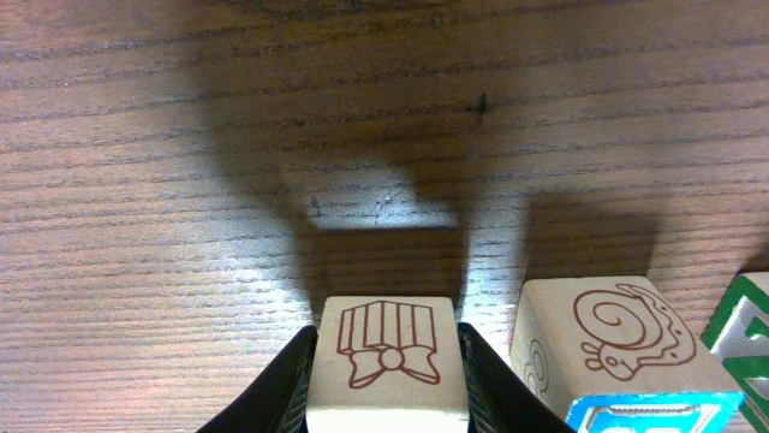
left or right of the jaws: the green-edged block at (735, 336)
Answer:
right
